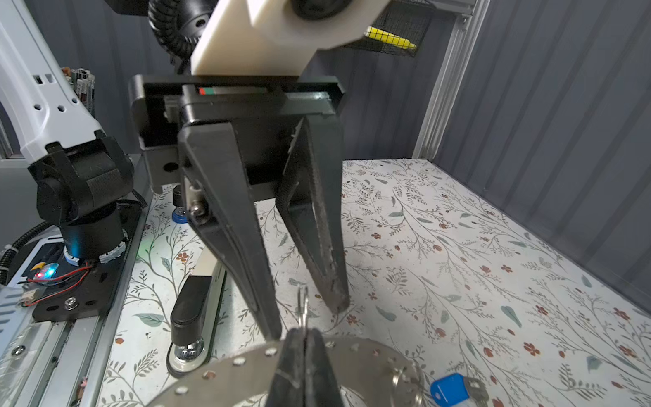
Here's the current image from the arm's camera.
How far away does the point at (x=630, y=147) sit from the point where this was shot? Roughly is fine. Roughly 48 centimeters.
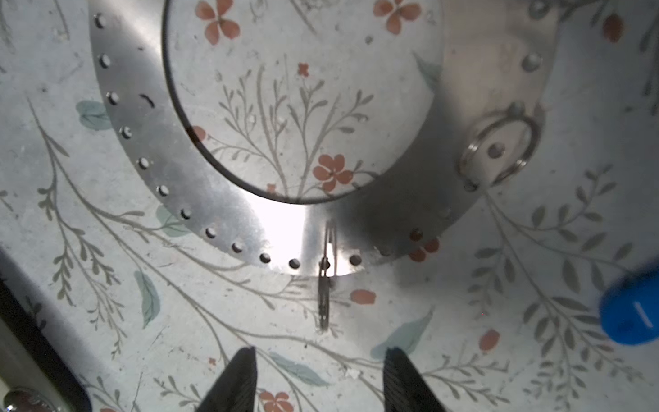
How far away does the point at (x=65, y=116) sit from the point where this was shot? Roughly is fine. Roughly 11 centimeters.
